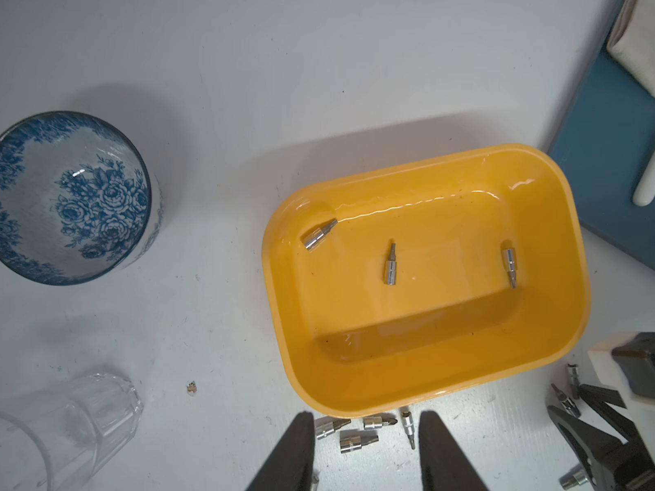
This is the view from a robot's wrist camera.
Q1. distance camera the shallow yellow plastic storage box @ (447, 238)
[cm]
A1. In camera coordinates, the shallow yellow plastic storage box @ (447, 238) has a depth of 27.1 cm.

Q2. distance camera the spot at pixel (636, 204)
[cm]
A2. In camera coordinates, the spot at pixel (636, 204) has a depth of 27.4 cm.

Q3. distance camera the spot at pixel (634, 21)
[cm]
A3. In camera coordinates, the spot at pixel (634, 21) has a depth of 26.1 cm.

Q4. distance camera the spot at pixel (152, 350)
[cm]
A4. In camera coordinates, the spot at pixel (152, 350) has a depth of 25.8 cm.

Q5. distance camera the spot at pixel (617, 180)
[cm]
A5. In camera coordinates, the spot at pixel (617, 180) has a depth of 28.0 cm.

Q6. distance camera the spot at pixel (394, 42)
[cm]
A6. In camera coordinates, the spot at pixel (394, 42) has a depth of 28.7 cm.

